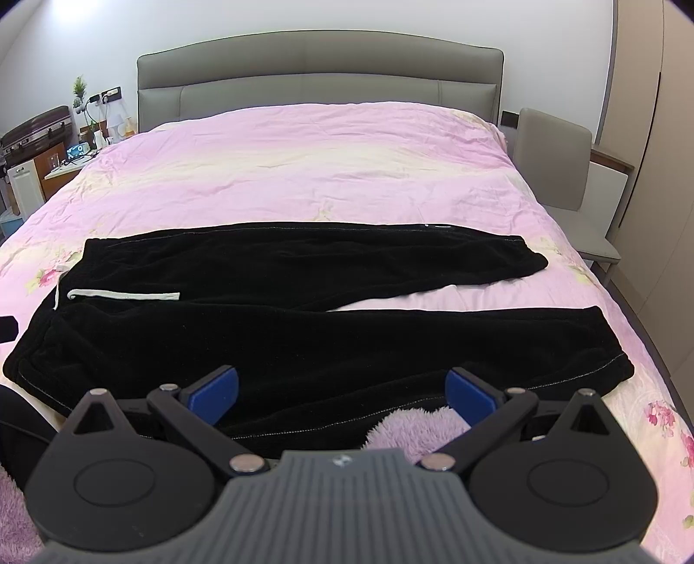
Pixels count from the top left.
Operator: Out of the spot at (356, 418) and the spot at (179, 484), which one is the farther away?
A. the spot at (356, 418)
B. the spot at (179, 484)
Robot: A
Operator: How distant is the spot at (179, 484) from the spot at (166, 403)?
A. 3.8cm
B. 6.7cm
Robot: A
Operator: How much depth separates the spot at (145, 534) from the spot at (509, 62)?
A. 210.5cm
B. 113.5cm
Robot: B
Operator: Is the spot at (166, 403) less than 20cm away from where the picture was taken?
A. Yes
B. No
Robot: A
Operator: Tell me the distance from the viewpoint to the spot at (368, 63).
A. 58.5cm
B. 241.4cm
C. 118.9cm
Robot: C
Operator: For this image, determine the depth of the spot at (555, 375).
A. 58.2cm
B. 33.0cm
C. 102.4cm
Robot: B
Operator: Measure how far the spot at (368, 63) and the spot at (555, 375) are from each other.
A. 208.9cm
B. 143.4cm
C. 443.1cm
D. 304.2cm
Robot: B
